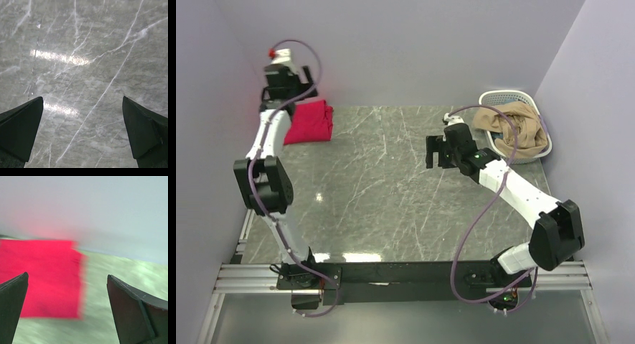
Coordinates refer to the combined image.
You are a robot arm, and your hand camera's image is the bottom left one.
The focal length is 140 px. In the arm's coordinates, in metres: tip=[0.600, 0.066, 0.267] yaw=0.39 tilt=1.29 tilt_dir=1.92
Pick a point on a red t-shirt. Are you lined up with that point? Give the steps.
Red t-shirt: pixel (36, 277)
Where the gripper would land if lowered vertically: (58, 301)
Offset right in the image ≈ -0.064 m
Offset up in the image ≈ 0.063 m
Image right, in the arm's axes = (cos(yaw), sin(yaw)) = (cos(0.39), sin(0.39)) = (0.925, 0.380)
Image up, in the arm's axes = (-sin(yaw), cos(yaw)) = (-0.380, 0.925)
Move = offset right × image right + offset up × image up = -0.064 × (0.925, 0.380) + 0.063 × (-0.380, 0.925) = (-0.083, 0.034) m
New position = tip + move = (0.600, 0.066) + (-0.083, 0.034) = (0.517, 0.100) m
Length of the move = √((-0.083)² + 0.034²) = 0.090 m
Lined up (within 0.02 m)? 0.090 ≥ 0.02, so no
